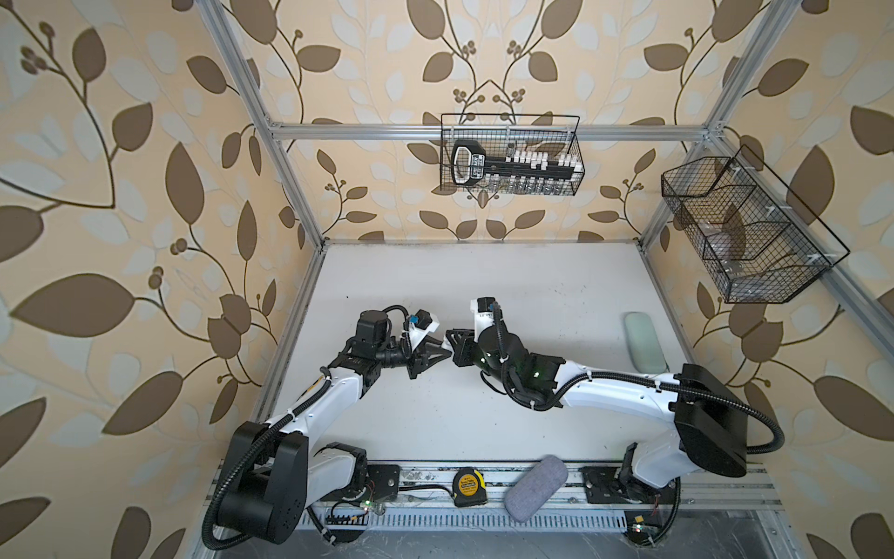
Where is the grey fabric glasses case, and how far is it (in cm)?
(533, 491), 70.9 cm
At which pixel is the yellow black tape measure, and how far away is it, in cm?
(469, 485), 72.4 cm
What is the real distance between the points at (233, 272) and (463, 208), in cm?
67.7
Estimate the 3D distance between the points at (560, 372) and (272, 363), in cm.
83.2
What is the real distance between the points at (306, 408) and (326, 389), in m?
0.05
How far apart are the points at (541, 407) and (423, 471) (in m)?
0.38
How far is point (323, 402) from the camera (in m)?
0.52
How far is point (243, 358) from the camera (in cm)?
85.6
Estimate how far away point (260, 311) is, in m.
0.94
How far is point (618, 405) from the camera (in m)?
0.50
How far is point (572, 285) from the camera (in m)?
1.10
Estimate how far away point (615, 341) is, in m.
0.98
